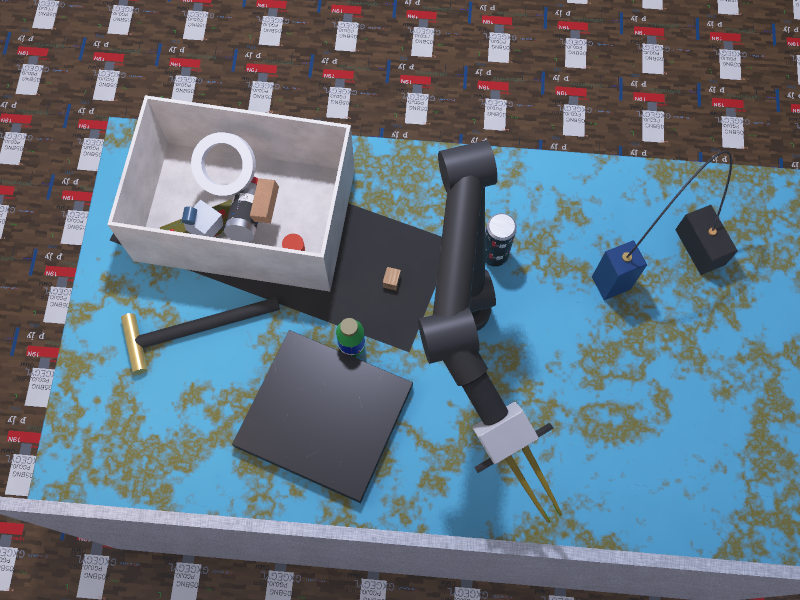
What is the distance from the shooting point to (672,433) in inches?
65.99

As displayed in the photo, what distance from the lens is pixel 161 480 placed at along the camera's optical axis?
1.647 m

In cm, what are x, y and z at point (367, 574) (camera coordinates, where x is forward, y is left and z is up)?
(219.3, 7.6, -64.1)

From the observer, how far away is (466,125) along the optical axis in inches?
101.96

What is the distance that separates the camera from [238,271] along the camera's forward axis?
1.742m

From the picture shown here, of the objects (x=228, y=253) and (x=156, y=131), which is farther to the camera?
(x=156, y=131)

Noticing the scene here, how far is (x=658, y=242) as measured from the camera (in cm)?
179.9

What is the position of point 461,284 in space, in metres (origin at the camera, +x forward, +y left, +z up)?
(1.343, -0.088, 0.022)

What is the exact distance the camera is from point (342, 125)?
1.689 m

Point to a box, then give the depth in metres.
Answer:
(264,200), 1.678 metres

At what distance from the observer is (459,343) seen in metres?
1.321

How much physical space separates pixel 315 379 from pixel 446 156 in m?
0.514

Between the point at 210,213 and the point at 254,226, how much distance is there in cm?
8.6

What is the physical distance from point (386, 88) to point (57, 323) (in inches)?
42.70

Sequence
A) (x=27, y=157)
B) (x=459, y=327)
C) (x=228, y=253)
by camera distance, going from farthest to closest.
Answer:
(x=27, y=157) → (x=228, y=253) → (x=459, y=327)

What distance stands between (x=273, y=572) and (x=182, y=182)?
37.23 inches

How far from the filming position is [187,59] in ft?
8.723

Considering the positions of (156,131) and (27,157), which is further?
(27,157)
